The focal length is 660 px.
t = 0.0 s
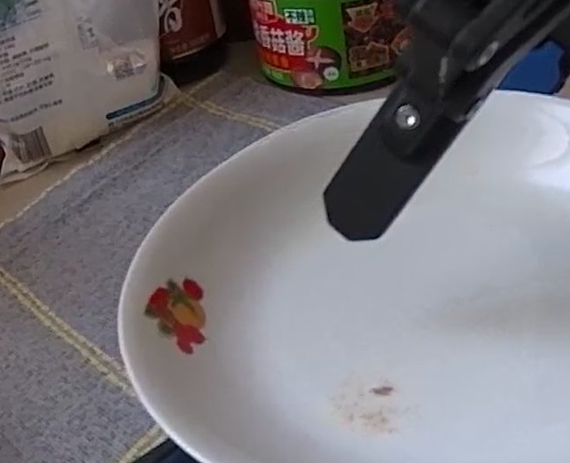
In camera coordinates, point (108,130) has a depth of 35.0 centimetres.
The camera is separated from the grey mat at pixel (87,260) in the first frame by 27.8 centimetres.
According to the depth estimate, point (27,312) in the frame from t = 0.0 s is 26.0 centimetres from the camera.
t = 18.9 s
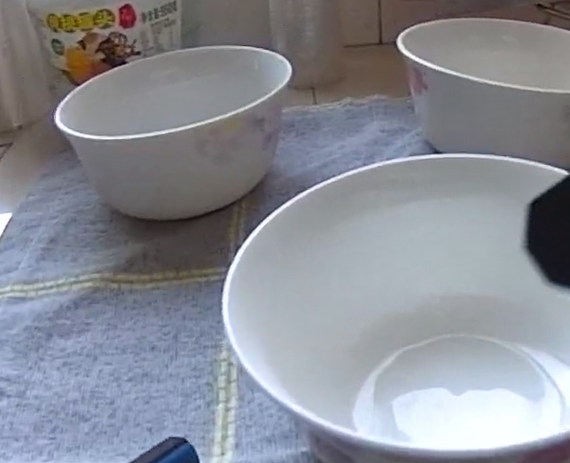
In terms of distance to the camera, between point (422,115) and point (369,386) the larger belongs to point (422,115).
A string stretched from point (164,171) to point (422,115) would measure 11.6 centimetres.
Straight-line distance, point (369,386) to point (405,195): 5.7 centimetres.
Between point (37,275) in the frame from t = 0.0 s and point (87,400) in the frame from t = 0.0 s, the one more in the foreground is point (87,400) in the frame from t = 0.0 s.
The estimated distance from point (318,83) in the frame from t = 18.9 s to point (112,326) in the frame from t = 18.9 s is 24.3 centimetres.
